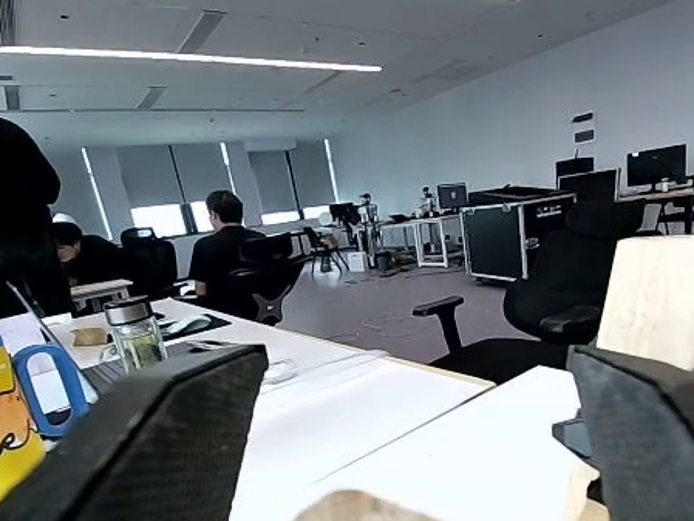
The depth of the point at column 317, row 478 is 47.5 centimeters.
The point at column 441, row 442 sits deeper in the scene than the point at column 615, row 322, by 29.8 centimeters.
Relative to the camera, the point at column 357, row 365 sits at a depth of 81.4 centimeters.
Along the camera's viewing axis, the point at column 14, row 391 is 47.9 centimeters out.
